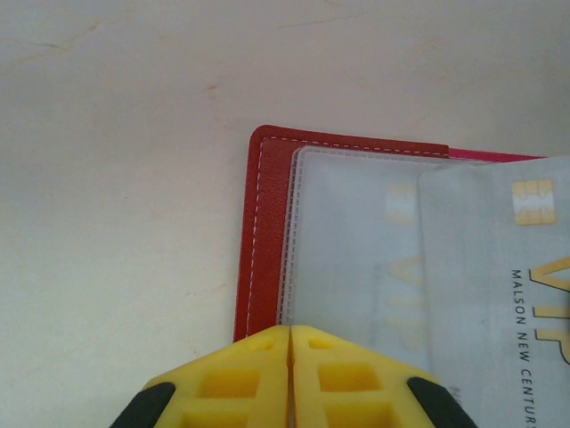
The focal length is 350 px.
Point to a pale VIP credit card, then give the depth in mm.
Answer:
(499, 294), 88 mm

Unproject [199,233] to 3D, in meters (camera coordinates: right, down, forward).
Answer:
(-0.025, 0.006, 0.103)

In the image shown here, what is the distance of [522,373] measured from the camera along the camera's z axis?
8.6 centimetres

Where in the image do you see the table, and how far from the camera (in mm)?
[115,178], 104 mm

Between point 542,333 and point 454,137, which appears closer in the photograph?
point 542,333

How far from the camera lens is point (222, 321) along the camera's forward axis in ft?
0.33

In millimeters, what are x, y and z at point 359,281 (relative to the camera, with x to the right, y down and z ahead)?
(20, 18, 92)

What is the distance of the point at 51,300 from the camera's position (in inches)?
3.97

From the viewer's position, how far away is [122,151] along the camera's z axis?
0.10m

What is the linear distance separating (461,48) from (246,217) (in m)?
0.09

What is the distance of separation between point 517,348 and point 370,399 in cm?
5.2

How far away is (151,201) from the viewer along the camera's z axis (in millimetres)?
104

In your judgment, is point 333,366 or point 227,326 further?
point 227,326

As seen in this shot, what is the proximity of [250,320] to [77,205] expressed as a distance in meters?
0.06

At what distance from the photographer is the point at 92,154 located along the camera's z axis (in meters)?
0.10

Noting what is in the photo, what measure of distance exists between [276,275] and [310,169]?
0.03m

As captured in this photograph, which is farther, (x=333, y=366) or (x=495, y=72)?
(x=495, y=72)

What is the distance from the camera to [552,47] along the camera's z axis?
110 millimetres

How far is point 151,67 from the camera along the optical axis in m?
0.11
